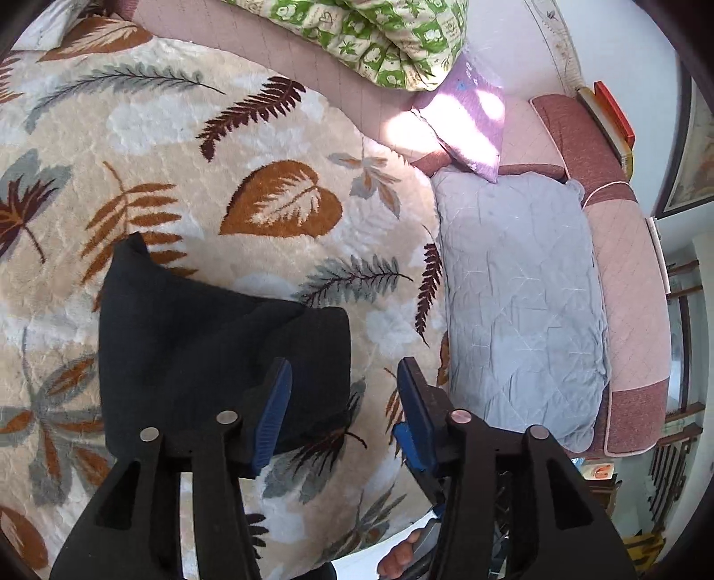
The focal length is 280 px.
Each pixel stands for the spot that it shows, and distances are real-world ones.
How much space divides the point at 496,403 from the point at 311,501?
33.6 cm

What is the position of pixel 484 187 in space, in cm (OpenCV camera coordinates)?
(29.5, -21.9, 48.8)

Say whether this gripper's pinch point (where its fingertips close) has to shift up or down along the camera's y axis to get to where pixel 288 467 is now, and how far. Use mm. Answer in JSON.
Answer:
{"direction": "down", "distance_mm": 139}

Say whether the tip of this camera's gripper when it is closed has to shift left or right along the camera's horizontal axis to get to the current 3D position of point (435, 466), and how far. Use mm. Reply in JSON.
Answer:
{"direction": "right", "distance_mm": 26}

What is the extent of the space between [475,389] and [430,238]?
11.52 inches

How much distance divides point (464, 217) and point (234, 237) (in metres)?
0.43

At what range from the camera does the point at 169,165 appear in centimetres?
20.6

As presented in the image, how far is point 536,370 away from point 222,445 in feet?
1.66

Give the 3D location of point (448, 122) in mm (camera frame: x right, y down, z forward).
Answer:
(193, -310, 407)

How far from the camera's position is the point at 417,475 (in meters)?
0.24

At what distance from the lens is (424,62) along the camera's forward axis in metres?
0.23

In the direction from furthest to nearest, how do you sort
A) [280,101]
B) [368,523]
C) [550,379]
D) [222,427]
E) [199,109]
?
[550,379] > [280,101] > [368,523] > [199,109] > [222,427]

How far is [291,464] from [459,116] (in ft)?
1.96

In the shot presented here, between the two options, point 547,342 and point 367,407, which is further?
point 547,342

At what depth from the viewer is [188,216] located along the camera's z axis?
0.22 meters

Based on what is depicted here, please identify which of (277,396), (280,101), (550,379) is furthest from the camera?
(550,379)

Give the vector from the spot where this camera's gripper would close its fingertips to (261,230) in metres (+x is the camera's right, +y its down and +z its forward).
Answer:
(-0.084, -0.098, 0.139)

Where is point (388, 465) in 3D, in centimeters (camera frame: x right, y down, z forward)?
(6.1, 23.3, 31.3)

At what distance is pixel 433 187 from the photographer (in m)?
0.56

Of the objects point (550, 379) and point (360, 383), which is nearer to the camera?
point (360, 383)

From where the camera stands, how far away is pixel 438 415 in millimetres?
78

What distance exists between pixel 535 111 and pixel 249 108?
30.98 inches

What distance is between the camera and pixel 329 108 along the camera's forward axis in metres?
0.38

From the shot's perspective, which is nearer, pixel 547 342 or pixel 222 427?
pixel 222 427

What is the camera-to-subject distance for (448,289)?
19.86 inches

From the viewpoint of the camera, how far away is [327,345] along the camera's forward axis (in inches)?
8.23

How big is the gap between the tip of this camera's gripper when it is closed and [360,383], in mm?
203
